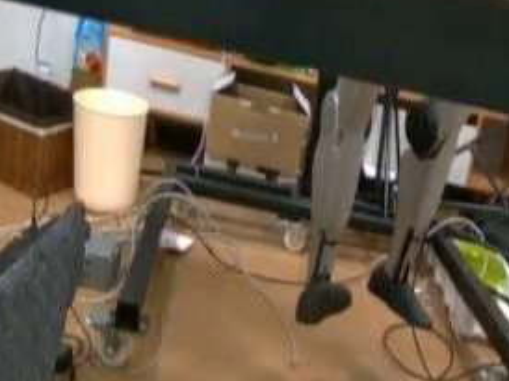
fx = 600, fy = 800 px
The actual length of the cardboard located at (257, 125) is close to 0.34 metres.
